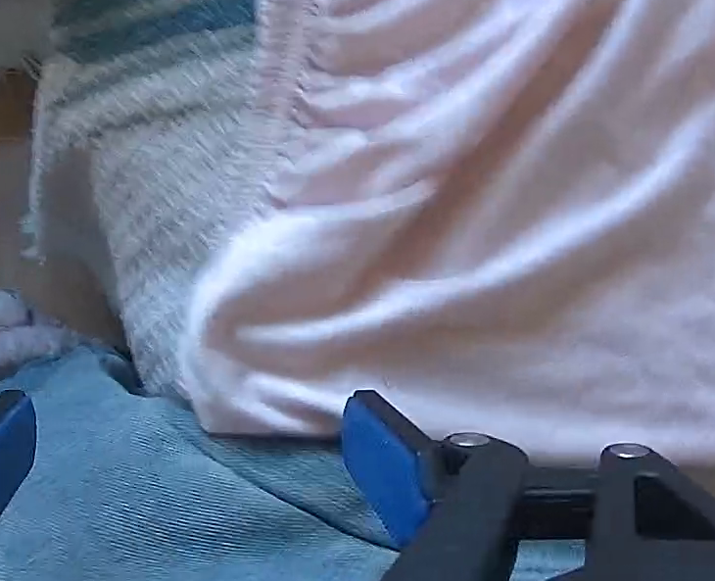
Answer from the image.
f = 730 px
I want to know how far point <538, 519> is from the camera.
A) 9.4 cm
B) 5.6 cm
A
Camera distance of point <64, 96>?
A) 51.0 cm
B) 15.2 cm
C) 8.3 cm
D) 27.8 cm
D
I'd like the distance from the camera to point <228, 167>.
A) 24.0 cm
B) 10.9 cm
A
Find the depth of point <486, 106>.
A) 90.4 cm
B) 11.4 cm
C) 45.4 cm
D) 22.8 cm
D
